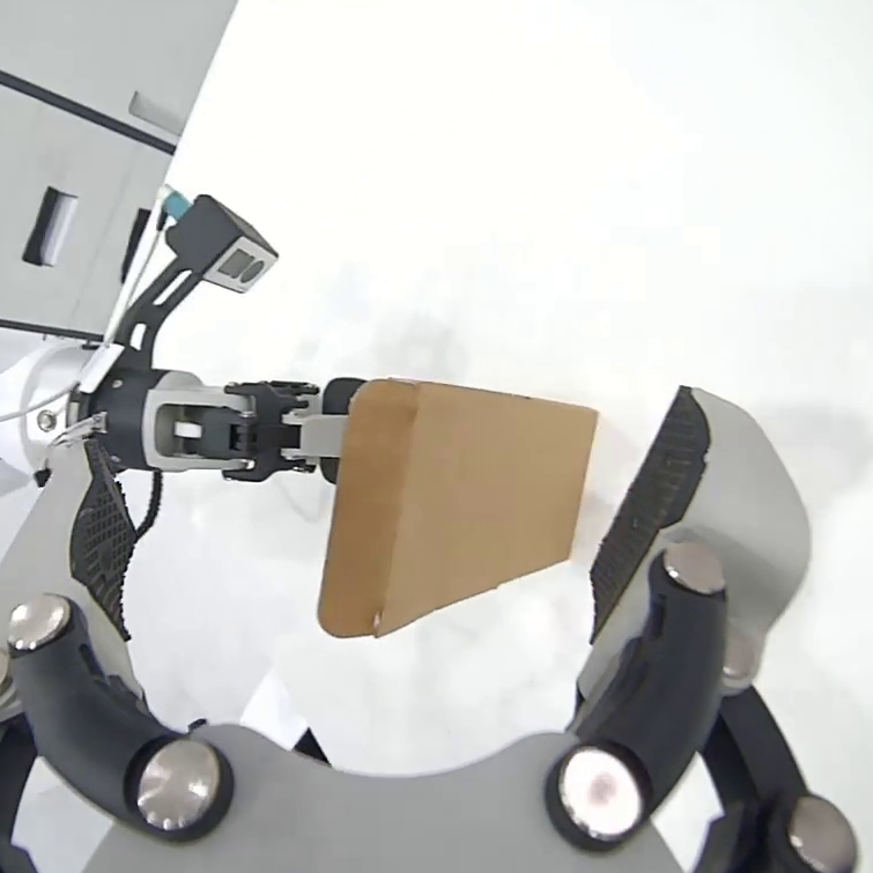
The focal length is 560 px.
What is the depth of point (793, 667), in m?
0.222
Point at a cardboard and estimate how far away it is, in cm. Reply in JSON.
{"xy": [457, 487], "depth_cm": 18.8}
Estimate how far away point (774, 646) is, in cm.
22.8
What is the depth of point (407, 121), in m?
0.384
